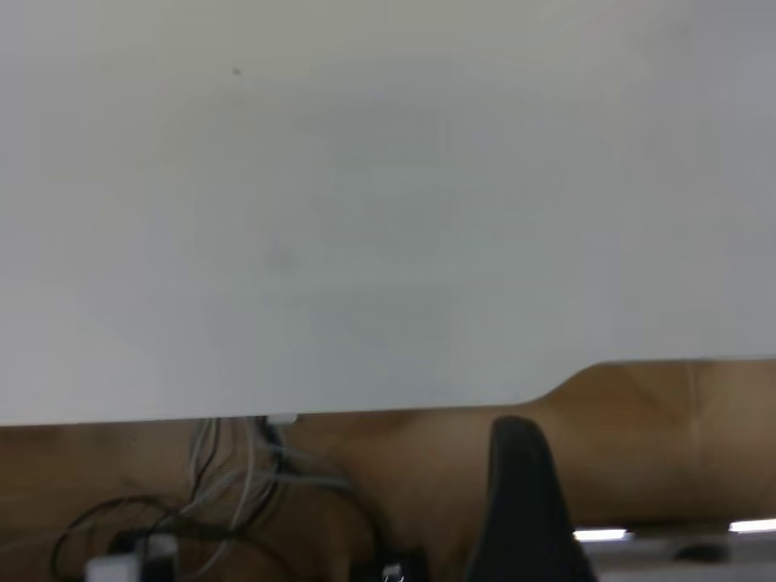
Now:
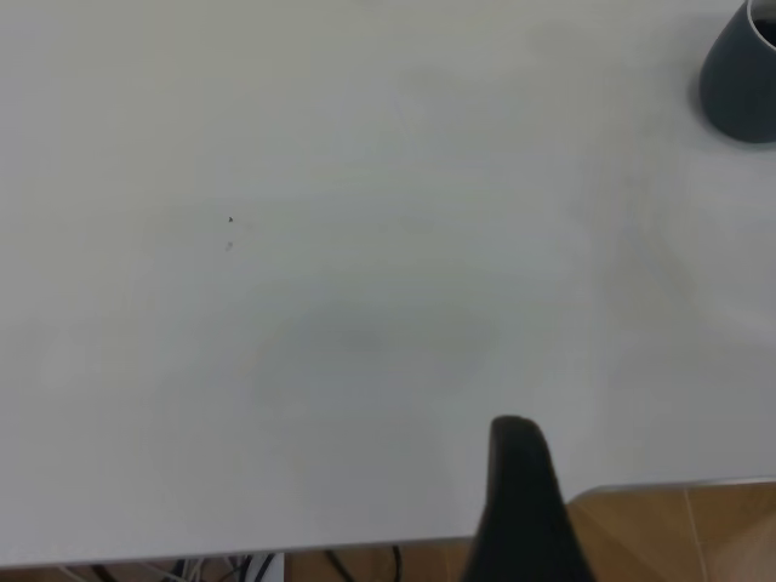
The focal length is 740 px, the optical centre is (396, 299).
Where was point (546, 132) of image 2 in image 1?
out of view
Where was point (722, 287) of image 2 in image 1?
[752, 159]
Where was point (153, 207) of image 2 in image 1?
[151, 57]
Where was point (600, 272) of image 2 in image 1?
[627, 139]
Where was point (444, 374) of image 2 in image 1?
[458, 248]
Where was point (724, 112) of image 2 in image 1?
out of view
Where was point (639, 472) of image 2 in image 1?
[644, 348]
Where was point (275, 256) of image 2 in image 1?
[284, 116]
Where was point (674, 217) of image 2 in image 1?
[712, 77]
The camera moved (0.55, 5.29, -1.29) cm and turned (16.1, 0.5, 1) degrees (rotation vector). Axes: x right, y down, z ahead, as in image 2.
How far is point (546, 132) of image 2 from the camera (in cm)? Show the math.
Same point in image 1: out of view, so can't triangulate
Depth ≈ 57.3 cm
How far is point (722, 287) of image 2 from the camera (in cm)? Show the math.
Same point in image 1: (752, 159)
Lens distortion: small
With the camera's turn undone = (752, 159) rotated by (-16.1, -0.5, -1) degrees = (738, 363)
Disparity in y = 363 - 287 = 76 px
Pixels from centre = 363 - 299 = 64 px
Depth = (focal length × move down - pixels from centre × move ahead) / disparity = (740 × 5.29 - 64 × (-1.29)) / 76 = (3914.6 - (-82.56)) / 76 = 3997.16 / 76 = 52.6 cm
